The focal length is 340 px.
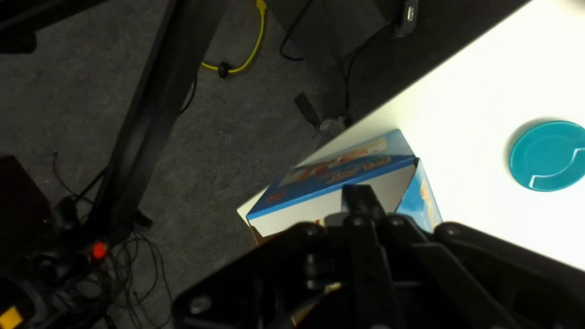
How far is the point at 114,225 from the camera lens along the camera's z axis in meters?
0.23

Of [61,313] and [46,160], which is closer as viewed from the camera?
[46,160]

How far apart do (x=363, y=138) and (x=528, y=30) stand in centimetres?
24.6

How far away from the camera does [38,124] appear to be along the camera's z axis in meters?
1.75

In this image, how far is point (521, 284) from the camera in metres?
0.10

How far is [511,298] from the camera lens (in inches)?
3.99

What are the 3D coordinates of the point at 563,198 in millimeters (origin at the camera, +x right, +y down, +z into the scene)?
(378, 47, 470)

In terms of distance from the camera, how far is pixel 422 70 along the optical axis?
4.109ft

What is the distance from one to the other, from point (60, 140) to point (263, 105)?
3.737ft

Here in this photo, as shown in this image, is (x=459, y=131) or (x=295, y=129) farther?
(x=295, y=129)

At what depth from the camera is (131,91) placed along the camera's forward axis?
1.56 meters

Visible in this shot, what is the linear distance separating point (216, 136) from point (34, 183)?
1173 millimetres

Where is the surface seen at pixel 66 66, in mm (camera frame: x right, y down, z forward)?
(-1084, -468, 1605)

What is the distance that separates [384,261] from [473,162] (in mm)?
451

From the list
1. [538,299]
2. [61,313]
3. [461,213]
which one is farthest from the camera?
[61,313]

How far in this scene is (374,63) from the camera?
128.0cm

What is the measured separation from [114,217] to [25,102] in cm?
198.0

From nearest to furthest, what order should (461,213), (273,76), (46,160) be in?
(461,213)
(273,76)
(46,160)

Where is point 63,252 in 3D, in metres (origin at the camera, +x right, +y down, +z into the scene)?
(-0.147, 0.056, 0.215)

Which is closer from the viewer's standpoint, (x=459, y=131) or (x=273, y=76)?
(x=459, y=131)

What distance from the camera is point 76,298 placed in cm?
203.8

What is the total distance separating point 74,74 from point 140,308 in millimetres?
1330

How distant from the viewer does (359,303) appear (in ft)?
0.25
